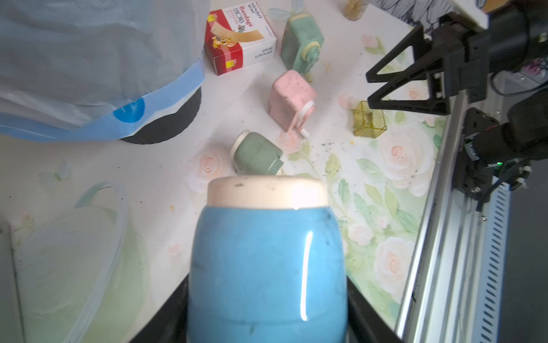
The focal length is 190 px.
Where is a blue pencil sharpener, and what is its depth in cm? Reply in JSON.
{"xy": [266, 261], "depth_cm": 5.7}
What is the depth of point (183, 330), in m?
0.070
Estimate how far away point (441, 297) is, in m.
0.319
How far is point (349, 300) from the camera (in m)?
0.070
